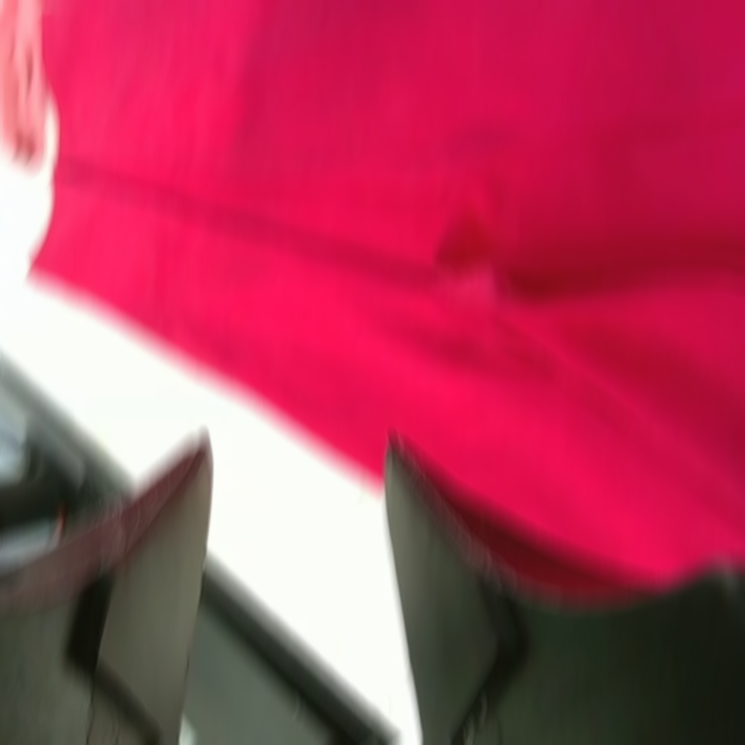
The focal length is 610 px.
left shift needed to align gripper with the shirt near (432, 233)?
No
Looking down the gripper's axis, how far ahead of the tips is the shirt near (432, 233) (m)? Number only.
0.104
